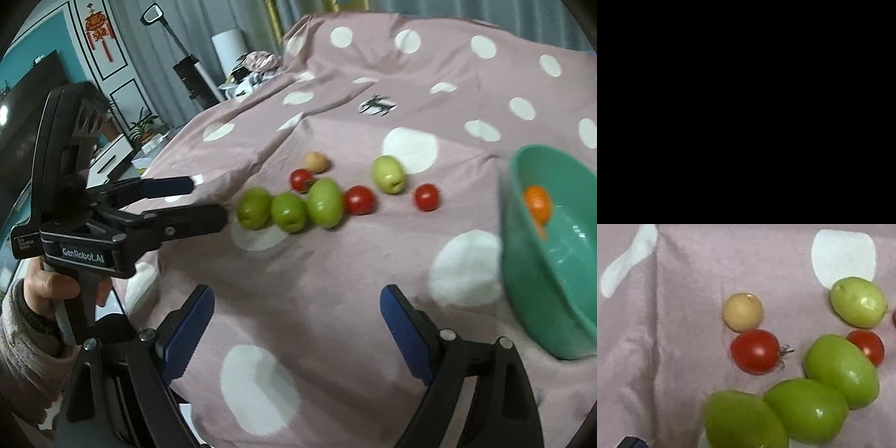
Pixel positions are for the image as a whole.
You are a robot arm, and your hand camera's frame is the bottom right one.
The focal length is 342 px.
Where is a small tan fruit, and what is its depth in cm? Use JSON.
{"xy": [743, 310], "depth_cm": 22.2}
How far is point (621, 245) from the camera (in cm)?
26.7
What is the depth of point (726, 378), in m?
0.20
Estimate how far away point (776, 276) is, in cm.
27.2
